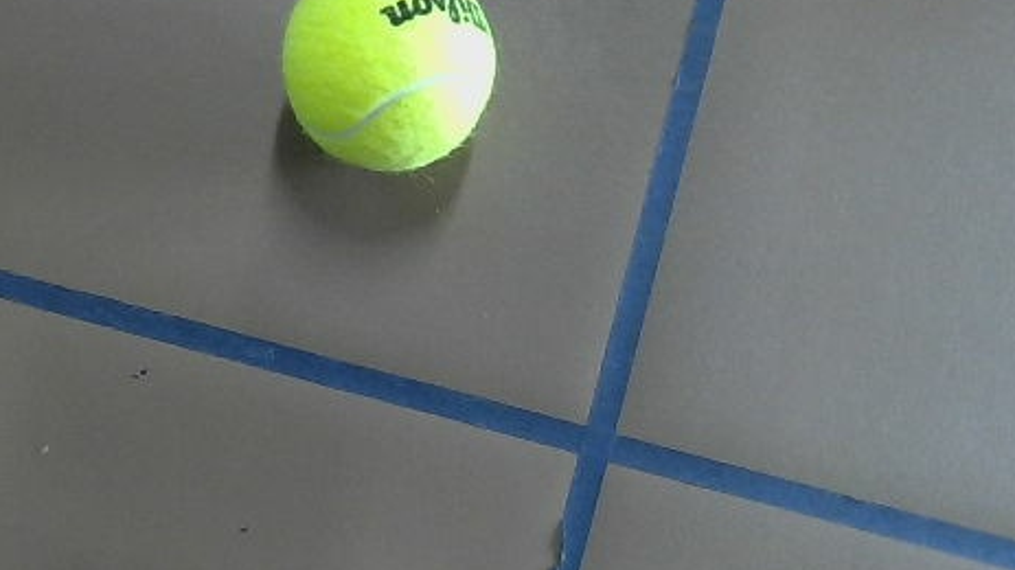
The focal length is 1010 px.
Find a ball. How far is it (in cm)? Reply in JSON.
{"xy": [391, 47], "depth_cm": 29.7}
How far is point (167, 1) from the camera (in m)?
0.37
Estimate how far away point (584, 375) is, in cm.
35.2
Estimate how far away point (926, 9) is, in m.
0.36
